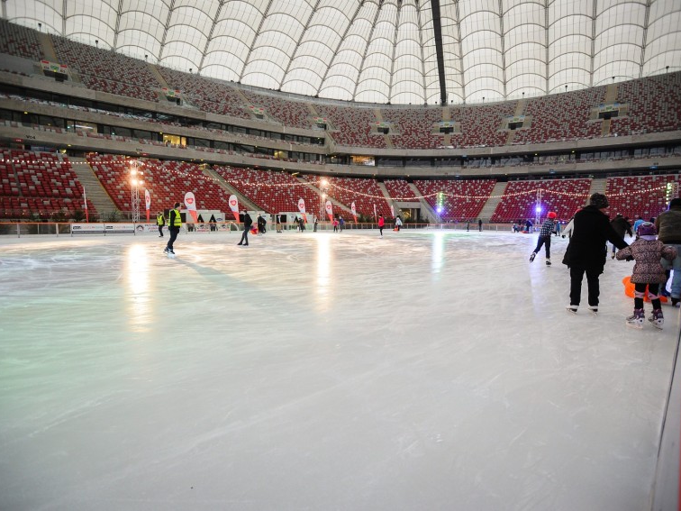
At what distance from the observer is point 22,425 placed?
2228 millimetres

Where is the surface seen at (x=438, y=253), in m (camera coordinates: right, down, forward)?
(3.59, -0.07, 13.97)

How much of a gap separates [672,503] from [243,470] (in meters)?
1.66

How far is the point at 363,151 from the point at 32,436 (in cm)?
5325

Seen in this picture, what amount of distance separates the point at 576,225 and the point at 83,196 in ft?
109

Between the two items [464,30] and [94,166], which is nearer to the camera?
[94,166]

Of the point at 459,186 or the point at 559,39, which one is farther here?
the point at 459,186

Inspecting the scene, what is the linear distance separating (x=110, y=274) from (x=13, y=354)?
528 centimetres

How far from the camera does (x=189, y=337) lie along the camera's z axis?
395 cm

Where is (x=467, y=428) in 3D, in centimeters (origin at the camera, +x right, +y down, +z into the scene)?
(76, 103, 227)

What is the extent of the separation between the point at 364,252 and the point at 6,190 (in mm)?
26137

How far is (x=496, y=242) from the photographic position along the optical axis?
2094cm

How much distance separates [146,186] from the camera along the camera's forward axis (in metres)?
33.2

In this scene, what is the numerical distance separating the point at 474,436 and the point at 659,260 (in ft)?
13.7

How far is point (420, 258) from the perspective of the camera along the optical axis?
40.2 feet

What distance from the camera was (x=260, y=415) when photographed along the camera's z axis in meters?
2.40

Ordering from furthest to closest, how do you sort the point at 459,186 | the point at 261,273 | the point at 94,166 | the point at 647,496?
the point at 459,186
the point at 94,166
the point at 261,273
the point at 647,496

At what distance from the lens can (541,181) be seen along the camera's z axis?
47.7m

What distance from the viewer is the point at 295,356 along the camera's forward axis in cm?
342

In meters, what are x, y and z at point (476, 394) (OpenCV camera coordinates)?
(0.97, 1.00, 2.73)

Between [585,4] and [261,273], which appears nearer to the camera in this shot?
[261,273]

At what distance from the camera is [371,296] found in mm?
6184

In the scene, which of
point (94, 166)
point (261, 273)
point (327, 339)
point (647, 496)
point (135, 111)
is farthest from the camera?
point (135, 111)
